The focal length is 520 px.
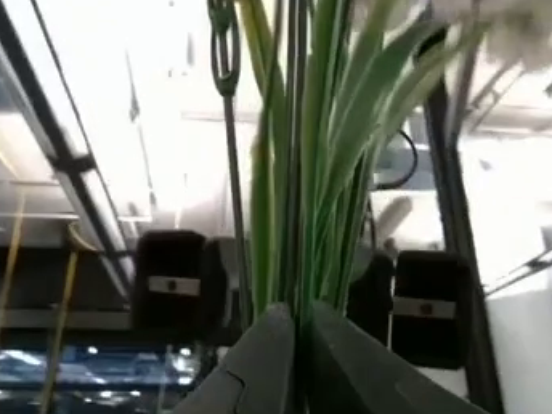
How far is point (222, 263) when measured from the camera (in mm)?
287

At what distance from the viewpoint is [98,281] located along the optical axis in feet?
15.32

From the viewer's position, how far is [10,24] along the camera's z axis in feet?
5.28

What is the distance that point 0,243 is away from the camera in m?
4.72

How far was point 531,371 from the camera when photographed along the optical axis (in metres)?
4.26

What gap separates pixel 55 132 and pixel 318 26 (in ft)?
7.06

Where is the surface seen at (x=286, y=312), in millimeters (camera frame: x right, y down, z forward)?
(2, 20, 100)

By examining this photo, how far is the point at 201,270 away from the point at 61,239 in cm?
480.8

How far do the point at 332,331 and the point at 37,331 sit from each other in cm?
493.9

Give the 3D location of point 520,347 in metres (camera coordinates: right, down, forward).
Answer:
(2.051, 1.184, 4.365)

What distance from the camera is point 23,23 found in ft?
5.39

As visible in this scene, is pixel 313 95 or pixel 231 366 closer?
pixel 231 366

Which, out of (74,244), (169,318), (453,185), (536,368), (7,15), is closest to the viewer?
(169,318)

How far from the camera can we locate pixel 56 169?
2313 mm

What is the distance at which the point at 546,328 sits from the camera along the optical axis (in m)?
4.39

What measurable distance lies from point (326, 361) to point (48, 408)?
4736 mm

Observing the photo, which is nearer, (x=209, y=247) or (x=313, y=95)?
(x=313, y=95)

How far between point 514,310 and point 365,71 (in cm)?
492.8

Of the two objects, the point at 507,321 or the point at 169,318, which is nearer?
the point at 169,318

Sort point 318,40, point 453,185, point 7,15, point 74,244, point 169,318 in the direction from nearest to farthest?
1. point 318,40
2. point 169,318
3. point 453,185
4. point 7,15
5. point 74,244

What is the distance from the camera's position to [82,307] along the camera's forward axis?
4544 millimetres

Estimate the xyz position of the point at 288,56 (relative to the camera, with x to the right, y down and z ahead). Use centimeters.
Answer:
(0.3, -3.6, 12.9)

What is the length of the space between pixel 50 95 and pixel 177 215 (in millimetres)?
2117
